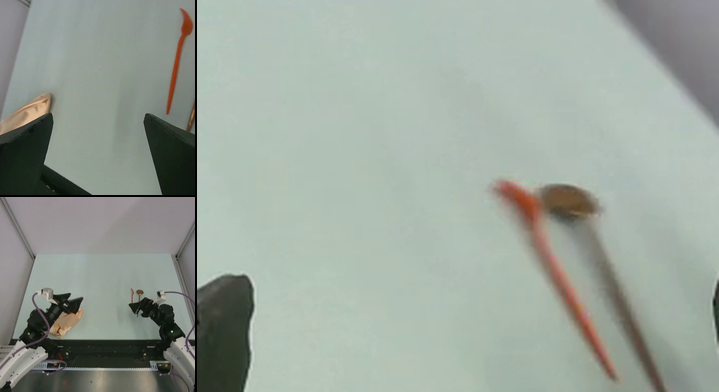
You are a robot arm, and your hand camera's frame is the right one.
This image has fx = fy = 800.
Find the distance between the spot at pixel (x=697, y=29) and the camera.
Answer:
about 0.974 meters
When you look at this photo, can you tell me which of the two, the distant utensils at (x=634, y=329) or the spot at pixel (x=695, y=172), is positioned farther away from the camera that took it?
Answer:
the spot at pixel (x=695, y=172)
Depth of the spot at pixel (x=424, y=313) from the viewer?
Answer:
about 0.518 meters
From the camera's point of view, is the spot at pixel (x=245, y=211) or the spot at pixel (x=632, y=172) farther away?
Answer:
the spot at pixel (x=632, y=172)
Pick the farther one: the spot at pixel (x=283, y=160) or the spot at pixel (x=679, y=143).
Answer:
the spot at pixel (x=679, y=143)
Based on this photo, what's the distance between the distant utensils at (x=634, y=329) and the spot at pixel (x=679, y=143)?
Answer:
about 0.268 meters
